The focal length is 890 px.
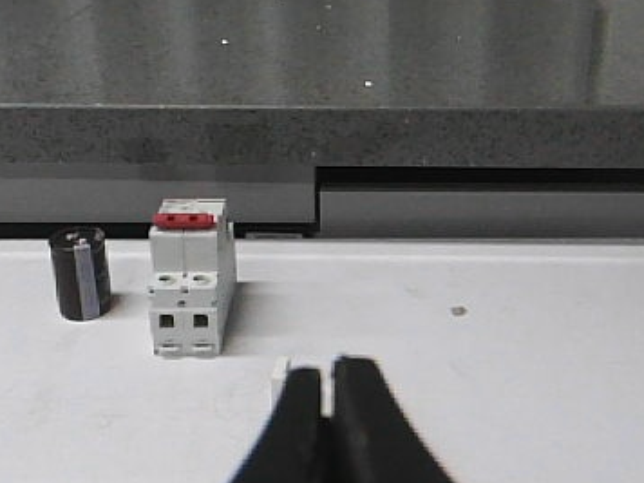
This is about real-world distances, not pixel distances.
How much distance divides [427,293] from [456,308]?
0.02 metres

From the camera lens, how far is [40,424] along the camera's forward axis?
42.5 cm

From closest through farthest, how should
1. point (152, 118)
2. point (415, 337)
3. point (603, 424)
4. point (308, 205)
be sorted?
point (603, 424) → point (415, 337) → point (152, 118) → point (308, 205)

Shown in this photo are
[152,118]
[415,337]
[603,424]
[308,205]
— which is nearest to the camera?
[603,424]

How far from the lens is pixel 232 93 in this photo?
22.44 inches

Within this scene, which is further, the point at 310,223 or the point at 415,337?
the point at 310,223

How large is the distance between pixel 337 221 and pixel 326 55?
5.43 inches

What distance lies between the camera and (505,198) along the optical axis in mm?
575

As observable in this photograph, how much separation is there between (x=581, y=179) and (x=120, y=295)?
11.81 inches

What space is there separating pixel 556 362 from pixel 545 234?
14.4 centimetres

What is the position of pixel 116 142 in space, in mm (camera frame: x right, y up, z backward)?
(-129, 62, -556)

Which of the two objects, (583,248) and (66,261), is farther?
(583,248)

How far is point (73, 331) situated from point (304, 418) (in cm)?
42.0

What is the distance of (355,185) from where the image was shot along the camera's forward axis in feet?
1.90

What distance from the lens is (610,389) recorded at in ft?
1.44

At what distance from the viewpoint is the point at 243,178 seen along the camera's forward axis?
576 millimetres

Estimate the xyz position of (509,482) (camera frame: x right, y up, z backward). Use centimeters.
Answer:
(7.9, -10.1, -38.4)

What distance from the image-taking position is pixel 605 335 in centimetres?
48.2

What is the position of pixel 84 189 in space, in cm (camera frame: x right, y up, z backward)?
(-15.5, 3.4, -58.2)

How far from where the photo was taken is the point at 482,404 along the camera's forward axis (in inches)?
16.95

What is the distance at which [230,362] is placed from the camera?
1.527 feet

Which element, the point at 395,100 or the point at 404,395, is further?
the point at 395,100

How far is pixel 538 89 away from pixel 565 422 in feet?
0.77
